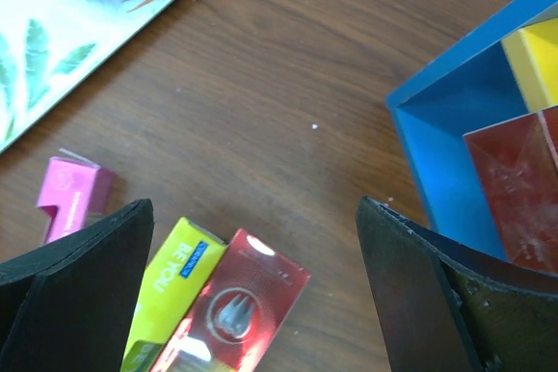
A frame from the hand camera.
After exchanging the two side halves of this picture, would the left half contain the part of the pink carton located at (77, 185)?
No.
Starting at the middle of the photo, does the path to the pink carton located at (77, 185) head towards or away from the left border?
Towards.
